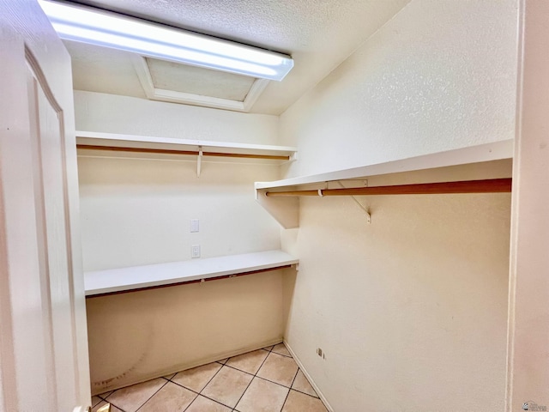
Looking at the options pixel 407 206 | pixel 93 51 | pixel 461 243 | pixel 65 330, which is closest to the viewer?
pixel 65 330

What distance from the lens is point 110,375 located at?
67.7 inches

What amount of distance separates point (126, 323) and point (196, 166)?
137cm

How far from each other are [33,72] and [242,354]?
2360 mm

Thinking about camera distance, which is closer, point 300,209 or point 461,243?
point 461,243

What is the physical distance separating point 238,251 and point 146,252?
29.9 inches

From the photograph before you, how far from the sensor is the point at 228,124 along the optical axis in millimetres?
2014

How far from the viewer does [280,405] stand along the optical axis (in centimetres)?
158

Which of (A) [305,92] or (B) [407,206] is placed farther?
(A) [305,92]

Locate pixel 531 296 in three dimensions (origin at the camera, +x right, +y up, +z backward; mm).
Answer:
(378, -133, -329)

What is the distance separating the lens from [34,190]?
46 cm

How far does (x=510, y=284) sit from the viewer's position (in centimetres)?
35

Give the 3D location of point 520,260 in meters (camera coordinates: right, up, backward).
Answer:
(0.37, -0.08, -0.34)

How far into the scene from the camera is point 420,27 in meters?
0.90

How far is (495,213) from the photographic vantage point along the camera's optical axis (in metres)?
0.70

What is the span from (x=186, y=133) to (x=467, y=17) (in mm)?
1798

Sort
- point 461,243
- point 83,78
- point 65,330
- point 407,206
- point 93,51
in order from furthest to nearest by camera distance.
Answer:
1. point 83,78
2. point 93,51
3. point 407,206
4. point 461,243
5. point 65,330

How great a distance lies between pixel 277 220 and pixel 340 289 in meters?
0.73

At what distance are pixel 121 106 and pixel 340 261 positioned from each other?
197 cm

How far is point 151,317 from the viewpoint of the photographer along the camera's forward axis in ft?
6.00

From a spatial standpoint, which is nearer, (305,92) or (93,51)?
(93,51)

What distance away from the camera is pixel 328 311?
155 cm

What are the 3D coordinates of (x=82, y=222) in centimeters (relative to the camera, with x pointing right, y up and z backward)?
(-141, -12, -164)
